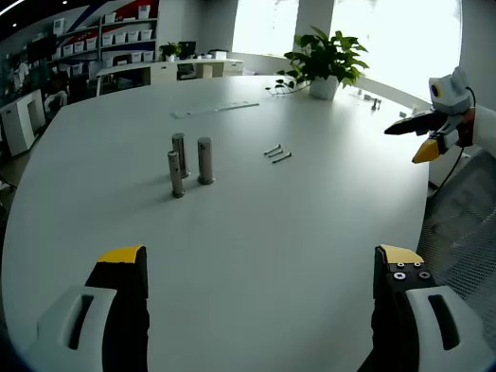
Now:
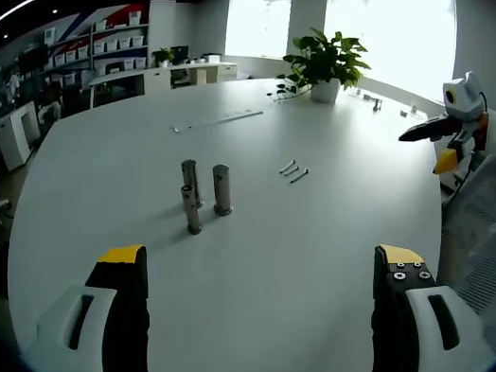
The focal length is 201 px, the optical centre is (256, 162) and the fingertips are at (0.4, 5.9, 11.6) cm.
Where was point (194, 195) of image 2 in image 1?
[179, 161]
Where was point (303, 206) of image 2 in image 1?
[281, 183]
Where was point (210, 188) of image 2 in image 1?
[195, 160]
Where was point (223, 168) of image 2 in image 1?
[206, 140]
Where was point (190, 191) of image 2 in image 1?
[175, 154]
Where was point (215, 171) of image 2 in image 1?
[199, 142]
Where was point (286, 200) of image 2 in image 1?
[267, 177]
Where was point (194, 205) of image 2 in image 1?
[178, 169]
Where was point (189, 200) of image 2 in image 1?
[174, 163]
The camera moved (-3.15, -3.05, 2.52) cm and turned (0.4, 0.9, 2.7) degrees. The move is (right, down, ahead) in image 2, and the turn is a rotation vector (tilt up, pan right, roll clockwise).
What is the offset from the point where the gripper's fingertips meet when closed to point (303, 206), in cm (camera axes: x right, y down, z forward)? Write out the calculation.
Same point in image 1: (281, 183)
Lens distortion: too large to triangulate
Estimated depth ~ 27.6 cm
Right of the camera ~ 6.6 cm
Down from the camera ~ 6.3 cm
Offset = (right, down, depth) - fingertips = (6.6, 6.3, 27.6) - (0.4, 5.9, 11.6) = (6.2, 0.4, 16.0) cm
Is that point where the fingertips would close? no
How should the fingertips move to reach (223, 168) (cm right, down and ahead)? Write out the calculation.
Same point in image 1: (206, 140)
Lens distortion: small
With the camera's turn undone = (206, 140) rotated by (-0.4, -0.9, -2.7) degrees = (202, 144)
Parallax in y = 144 - 168 = -24 px
Pixels from centre = 144 - 162 = -18 px
Depth = (focal length * move down - pixels from centre * move ahead) / parallax = (201 * (-3.05) - (-18) * 2.52) / (-24) = (-613.05 - (-45.36)) / (-24) = -567.69 / (-24) = 23.7 cm
Right of the camera = (x - centre x) * depth / focal length = (223 - 256) * 23.7 / 201 = -3.9 cm
Down from the camera = (y - centre y) * depth / focal length = (168 - 162) * 23.7 / 201 = 0.7 cm
Offset = (right, down, depth) - fingertips = (-3.9, 0.7, 23.7) - (0.4, 5.9, 11.6) = (-4.3, -5.2, 12.1) cm
Is that point where the fingertips would close? no
